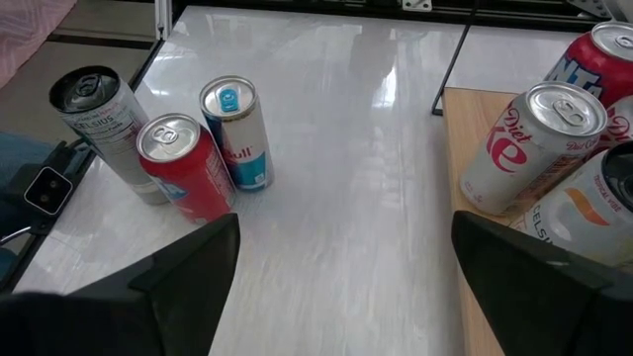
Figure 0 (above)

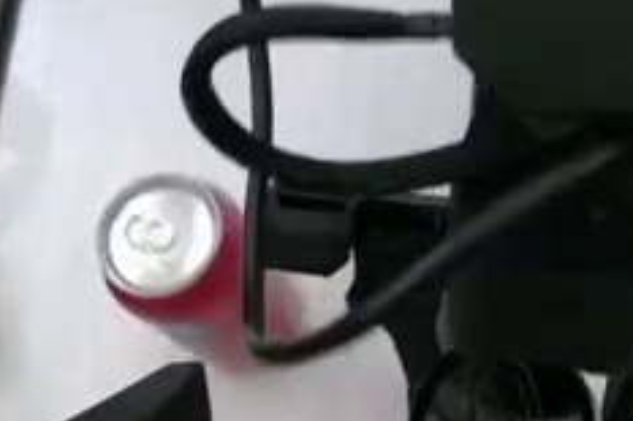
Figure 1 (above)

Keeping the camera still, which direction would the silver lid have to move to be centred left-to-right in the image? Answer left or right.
right
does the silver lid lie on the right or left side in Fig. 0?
left
